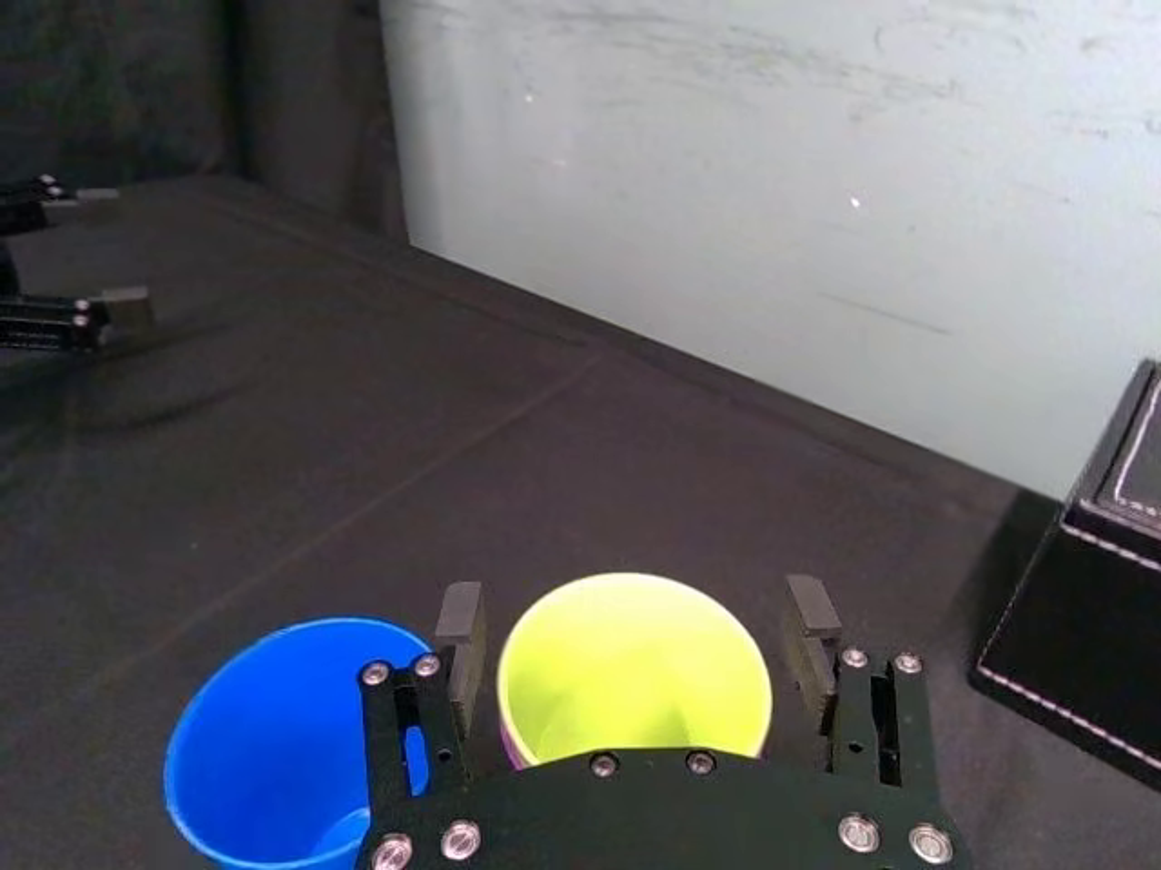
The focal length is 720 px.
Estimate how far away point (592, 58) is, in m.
0.732
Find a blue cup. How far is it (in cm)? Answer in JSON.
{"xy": [278, 734], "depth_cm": 19.3}
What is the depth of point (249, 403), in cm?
42.0
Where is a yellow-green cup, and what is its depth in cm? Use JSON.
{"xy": [634, 669], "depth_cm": 20.2}
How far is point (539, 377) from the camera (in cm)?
45.1
